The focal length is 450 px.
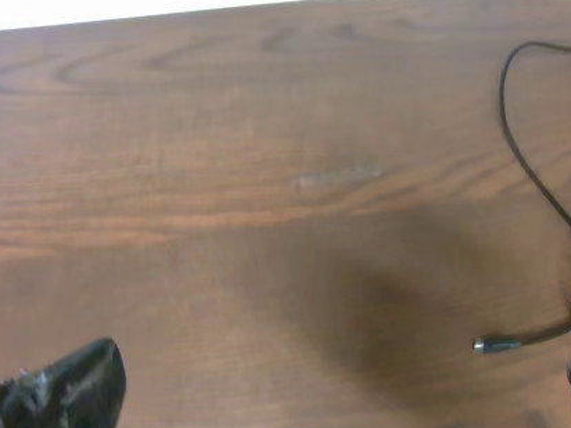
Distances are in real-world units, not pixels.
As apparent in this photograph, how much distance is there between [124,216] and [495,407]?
0.34 meters

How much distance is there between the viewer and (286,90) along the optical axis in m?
0.50

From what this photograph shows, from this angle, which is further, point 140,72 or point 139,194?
point 140,72

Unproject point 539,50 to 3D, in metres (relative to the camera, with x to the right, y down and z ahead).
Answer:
(0.300, -0.194, 0.499)

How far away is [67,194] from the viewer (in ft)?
1.46

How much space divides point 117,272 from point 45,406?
33.0 centimetres

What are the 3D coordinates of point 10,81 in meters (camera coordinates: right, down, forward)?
(-0.310, -0.151, 0.549)

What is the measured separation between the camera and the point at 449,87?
476 mm

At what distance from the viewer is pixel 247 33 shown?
22.18 inches

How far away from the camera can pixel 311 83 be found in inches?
19.72

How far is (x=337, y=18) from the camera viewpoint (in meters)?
0.57

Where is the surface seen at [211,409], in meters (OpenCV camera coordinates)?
(-0.050, 0.136, 0.319)

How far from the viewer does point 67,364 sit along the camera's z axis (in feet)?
0.28

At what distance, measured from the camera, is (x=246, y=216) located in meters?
0.41

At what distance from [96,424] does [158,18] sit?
598mm

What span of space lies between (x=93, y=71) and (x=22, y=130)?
10.5 cm

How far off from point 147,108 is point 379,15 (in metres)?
0.31

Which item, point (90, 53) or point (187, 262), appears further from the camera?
point (90, 53)

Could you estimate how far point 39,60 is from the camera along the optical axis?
56.7cm

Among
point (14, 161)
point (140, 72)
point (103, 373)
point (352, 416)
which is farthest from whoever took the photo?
point (140, 72)

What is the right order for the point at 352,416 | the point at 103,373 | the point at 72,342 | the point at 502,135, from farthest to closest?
the point at 502,135
the point at 72,342
the point at 352,416
the point at 103,373

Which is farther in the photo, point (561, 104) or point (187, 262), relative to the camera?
point (561, 104)

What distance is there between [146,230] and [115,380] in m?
0.33
